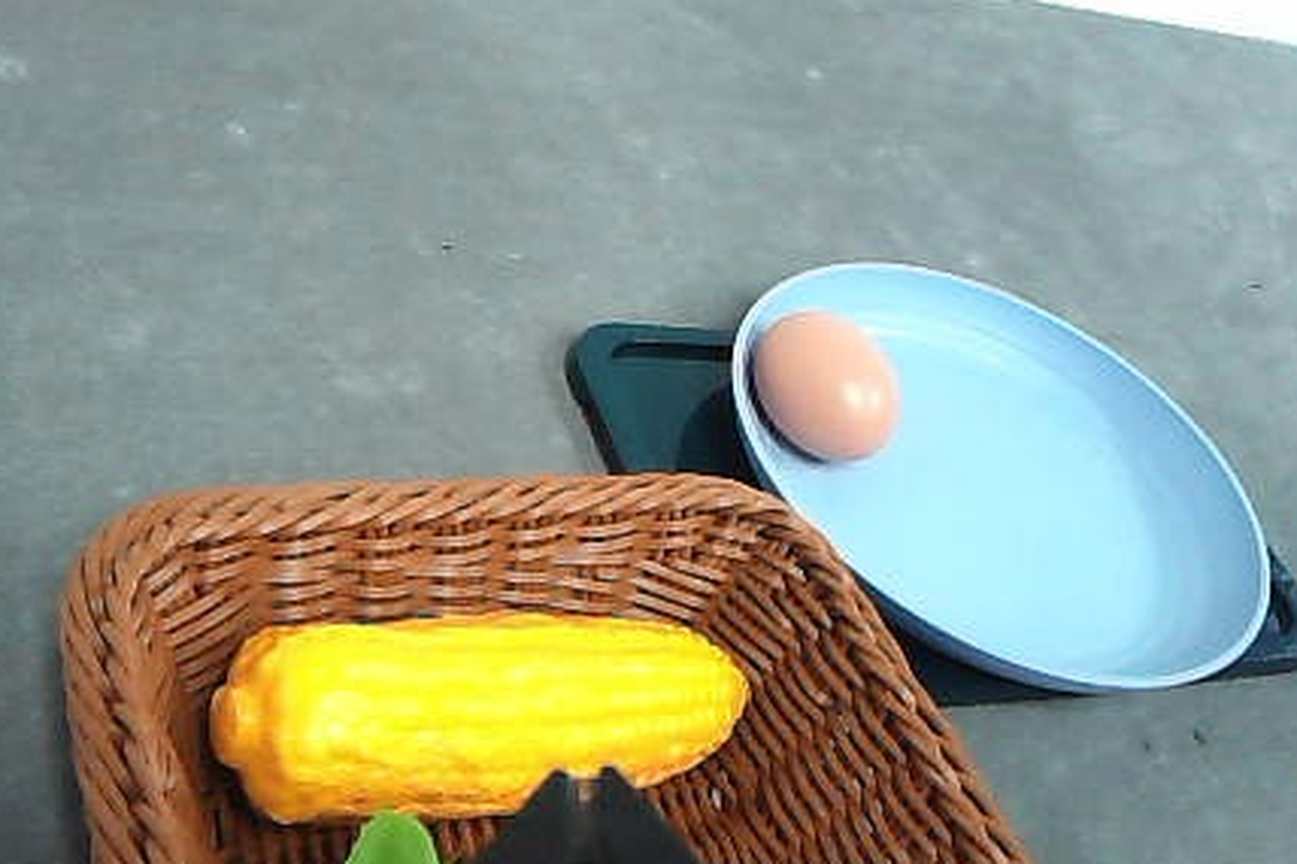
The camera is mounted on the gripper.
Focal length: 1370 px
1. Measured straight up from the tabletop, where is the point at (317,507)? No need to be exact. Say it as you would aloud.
Six centimetres.
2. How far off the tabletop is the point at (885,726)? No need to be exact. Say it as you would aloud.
Six centimetres.
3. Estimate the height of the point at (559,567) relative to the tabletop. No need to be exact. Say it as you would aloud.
Five centimetres.
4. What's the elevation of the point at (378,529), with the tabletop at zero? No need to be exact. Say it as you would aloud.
Six centimetres.
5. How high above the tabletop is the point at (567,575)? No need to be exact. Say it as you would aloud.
Four centimetres.
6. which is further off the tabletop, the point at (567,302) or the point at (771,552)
The point at (771,552).
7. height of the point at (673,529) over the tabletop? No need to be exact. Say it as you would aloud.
Six centimetres.
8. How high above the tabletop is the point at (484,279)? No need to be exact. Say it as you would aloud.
Zero centimetres.
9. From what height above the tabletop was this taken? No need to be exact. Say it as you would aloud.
Thirty centimetres.
